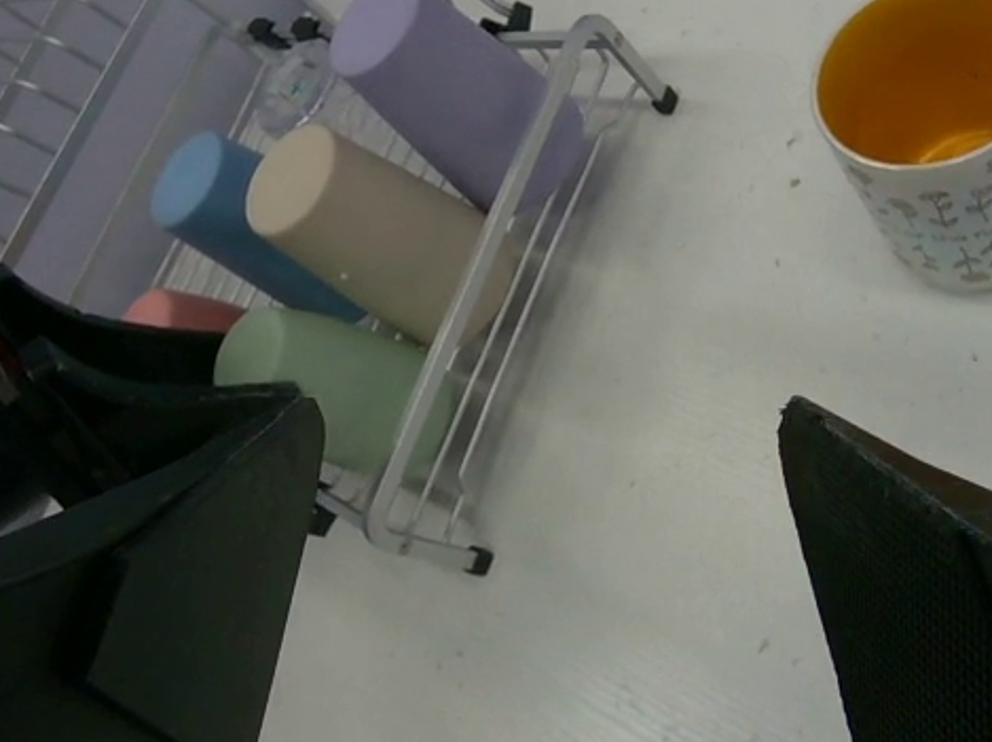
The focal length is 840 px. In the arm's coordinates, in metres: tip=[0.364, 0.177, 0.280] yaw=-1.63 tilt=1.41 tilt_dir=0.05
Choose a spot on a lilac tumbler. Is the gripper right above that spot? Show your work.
Lilac tumbler: pixel (436, 75)
Spot straight below the gripper: (897, 595)
Error right in the picture ≈ -0.136 m
Error up in the picture ≈ 0.230 m
Picture right, in the arm's axes = (cos(yaw), sin(yaw)) = (cos(-1.63), sin(-1.63)) = (-0.059, -0.998)
Picture up, in the arm's axes = (-sin(yaw), cos(yaw)) = (0.998, -0.059)
Move = error right × picture right + error up × picture up = -0.136 × (-0.059, -0.998) + 0.230 × (0.998, -0.059) = (0.238, 0.122) m
Goal = tip + move = (0.364, 0.177) + (0.238, 0.122) = (0.602, 0.299) m
Distance to move = √(0.238² + 0.122²) = 0.267 m
Lined up (within 0.02 m)? 0.267 ≥ 0.02, so no
